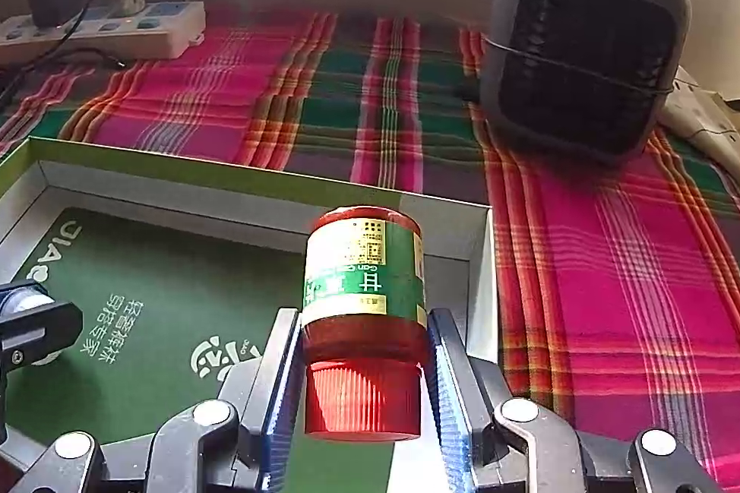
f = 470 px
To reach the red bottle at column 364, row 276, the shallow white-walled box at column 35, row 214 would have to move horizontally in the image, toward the right.
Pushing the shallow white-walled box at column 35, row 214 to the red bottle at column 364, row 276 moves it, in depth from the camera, closer
